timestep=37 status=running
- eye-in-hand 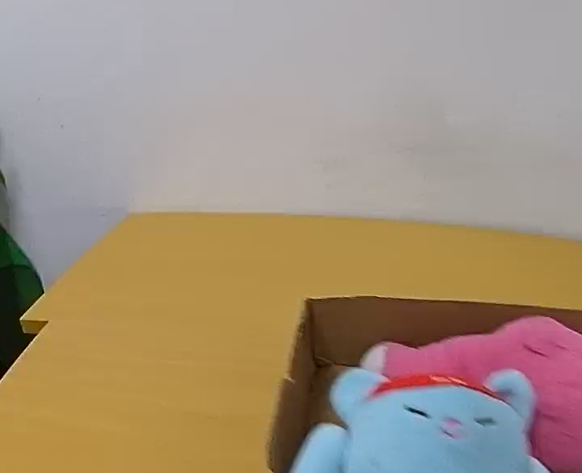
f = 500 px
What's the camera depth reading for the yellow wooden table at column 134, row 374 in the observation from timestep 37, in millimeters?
Approximately 498 mm

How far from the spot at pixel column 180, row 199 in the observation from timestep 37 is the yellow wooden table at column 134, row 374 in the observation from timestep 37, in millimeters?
Approximately 496 mm

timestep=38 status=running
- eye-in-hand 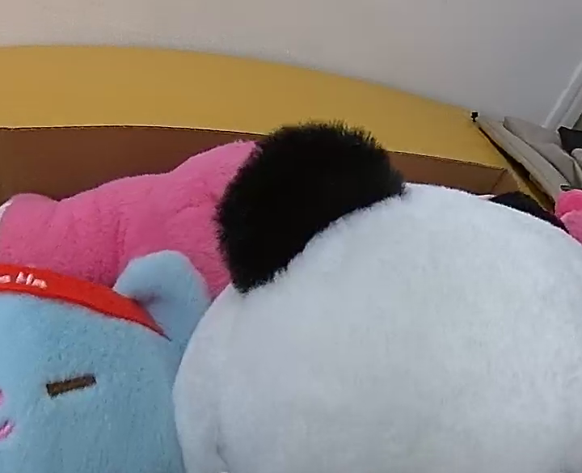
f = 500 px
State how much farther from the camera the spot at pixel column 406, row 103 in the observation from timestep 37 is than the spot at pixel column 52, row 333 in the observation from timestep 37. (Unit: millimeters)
Approximately 242 mm

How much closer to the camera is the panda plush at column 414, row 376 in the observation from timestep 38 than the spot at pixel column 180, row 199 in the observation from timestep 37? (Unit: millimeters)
847 mm

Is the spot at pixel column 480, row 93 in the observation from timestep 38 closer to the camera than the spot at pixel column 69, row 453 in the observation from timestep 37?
Nope

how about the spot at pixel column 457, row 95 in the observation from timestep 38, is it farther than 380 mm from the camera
Yep

